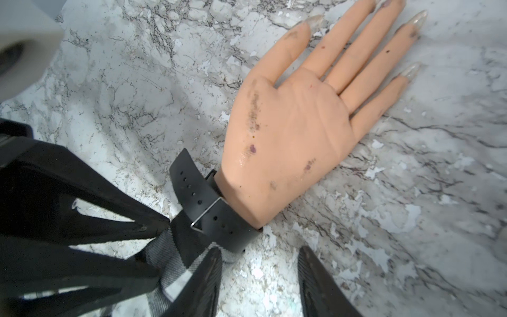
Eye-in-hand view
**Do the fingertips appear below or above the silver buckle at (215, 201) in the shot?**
Below.

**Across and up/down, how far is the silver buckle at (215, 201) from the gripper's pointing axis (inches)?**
0.9 inches to the left / 0.8 inches up.

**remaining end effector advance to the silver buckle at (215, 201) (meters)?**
0.018 meters.

